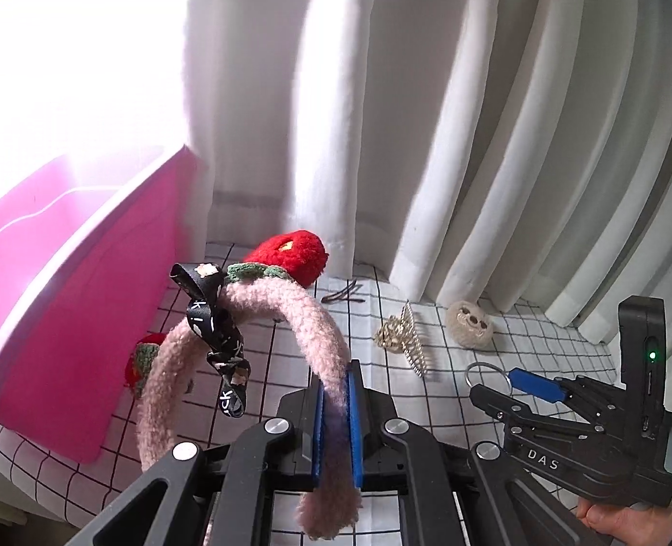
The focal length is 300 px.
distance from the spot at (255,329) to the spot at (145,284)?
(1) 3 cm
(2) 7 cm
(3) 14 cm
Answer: (3)
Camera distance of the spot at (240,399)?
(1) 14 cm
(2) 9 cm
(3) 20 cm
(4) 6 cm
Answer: (1)
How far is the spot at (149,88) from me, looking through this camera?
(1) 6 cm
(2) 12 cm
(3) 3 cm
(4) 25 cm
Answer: (4)
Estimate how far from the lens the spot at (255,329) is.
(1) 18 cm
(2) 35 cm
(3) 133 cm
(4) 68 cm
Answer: (2)
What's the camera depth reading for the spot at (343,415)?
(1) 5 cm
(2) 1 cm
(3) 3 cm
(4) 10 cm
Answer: (4)
